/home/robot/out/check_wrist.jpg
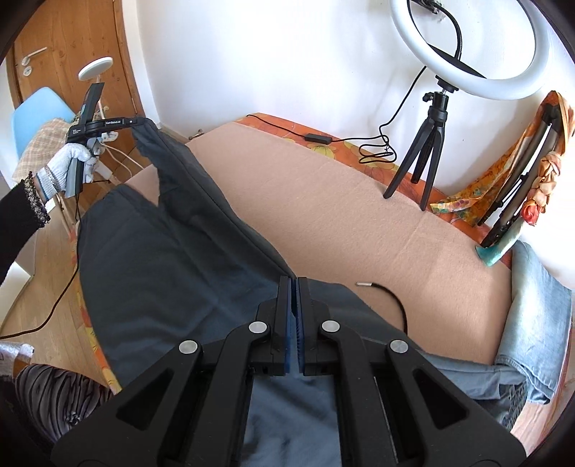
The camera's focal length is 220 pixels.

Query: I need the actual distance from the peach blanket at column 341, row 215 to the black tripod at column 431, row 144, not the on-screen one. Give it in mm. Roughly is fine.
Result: ~202 millimeters
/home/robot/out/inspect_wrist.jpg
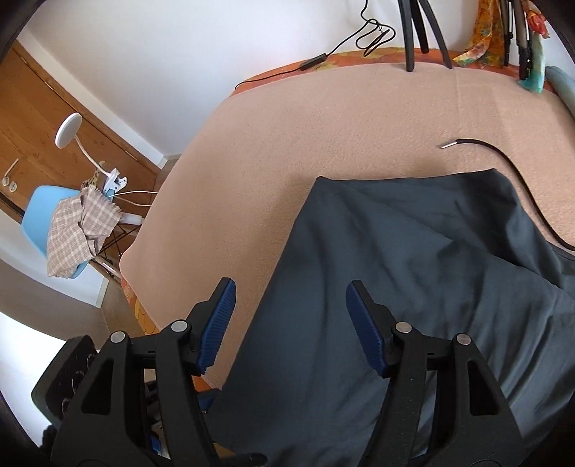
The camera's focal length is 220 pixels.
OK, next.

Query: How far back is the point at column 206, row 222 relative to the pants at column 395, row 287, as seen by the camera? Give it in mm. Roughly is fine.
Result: ~155 millimeters
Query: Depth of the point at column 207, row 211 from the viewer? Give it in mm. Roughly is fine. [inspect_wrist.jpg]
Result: ~311 millimeters
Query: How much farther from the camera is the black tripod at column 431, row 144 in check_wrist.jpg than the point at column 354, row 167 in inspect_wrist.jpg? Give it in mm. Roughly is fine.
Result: 73 millimeters
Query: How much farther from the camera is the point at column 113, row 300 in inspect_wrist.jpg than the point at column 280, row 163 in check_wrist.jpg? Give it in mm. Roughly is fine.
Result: 812 millimeters
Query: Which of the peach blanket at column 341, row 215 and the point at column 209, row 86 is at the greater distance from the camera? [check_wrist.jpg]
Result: the point at column 209, row 86
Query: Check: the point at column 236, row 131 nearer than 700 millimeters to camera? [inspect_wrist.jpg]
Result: yes
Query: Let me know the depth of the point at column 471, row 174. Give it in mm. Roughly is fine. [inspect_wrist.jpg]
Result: ~130 millimeters
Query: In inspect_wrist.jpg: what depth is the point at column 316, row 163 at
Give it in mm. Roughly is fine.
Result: ~248 millimeters
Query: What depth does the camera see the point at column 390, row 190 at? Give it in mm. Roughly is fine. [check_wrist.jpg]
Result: ~361 millimeters
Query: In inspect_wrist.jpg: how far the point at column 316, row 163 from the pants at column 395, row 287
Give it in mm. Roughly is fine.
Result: ~163 millimeters
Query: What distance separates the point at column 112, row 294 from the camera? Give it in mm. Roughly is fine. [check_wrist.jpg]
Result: ~249 millimeters
